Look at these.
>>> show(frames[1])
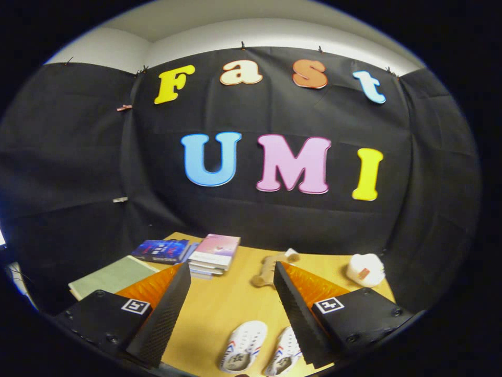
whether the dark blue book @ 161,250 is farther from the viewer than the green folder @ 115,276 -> Yes.
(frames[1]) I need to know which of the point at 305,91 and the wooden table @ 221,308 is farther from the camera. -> The point at 305,91.
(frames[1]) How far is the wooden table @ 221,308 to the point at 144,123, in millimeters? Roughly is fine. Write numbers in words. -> One thousand three hundred twenty-six millimetres.
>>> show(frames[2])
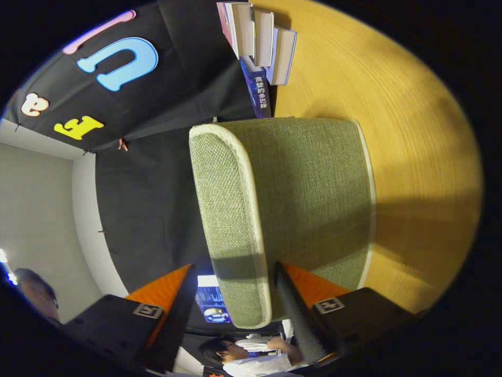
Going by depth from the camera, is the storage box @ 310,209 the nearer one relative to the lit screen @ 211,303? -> Yes.
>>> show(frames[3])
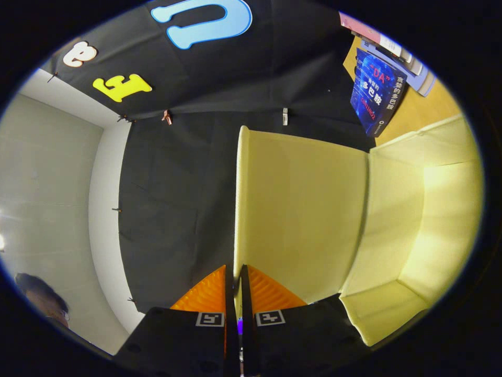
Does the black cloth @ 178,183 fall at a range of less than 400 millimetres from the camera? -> No.
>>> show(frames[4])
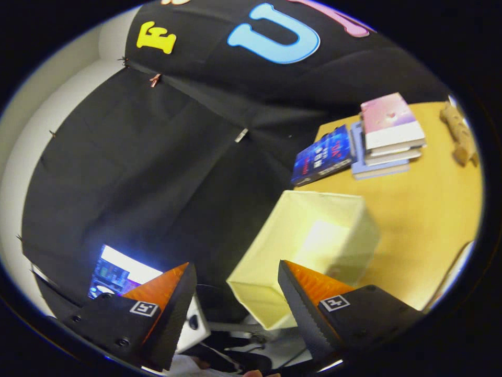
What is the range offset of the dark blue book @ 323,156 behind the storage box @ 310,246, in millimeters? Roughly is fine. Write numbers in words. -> One hundred seventeen millimetres.
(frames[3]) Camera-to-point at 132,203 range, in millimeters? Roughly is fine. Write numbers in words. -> One thousand eighty-nine millimetres.
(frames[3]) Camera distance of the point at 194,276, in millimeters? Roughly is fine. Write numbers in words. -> Nine hundred twelve millimetres.
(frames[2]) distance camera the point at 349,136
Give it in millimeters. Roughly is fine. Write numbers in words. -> One hundred fifty millimetres.
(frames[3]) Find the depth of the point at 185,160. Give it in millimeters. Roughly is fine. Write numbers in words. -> One thousand ten millimetres.
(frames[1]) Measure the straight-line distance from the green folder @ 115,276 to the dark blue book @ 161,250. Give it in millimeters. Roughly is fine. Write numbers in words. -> Three hundred twenty millimetres.
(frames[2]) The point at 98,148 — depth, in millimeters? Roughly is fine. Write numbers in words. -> One thousand forty-two millimetres.
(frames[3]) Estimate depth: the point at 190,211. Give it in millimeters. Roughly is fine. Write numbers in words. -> Nine hundred sixty-four millimetres.
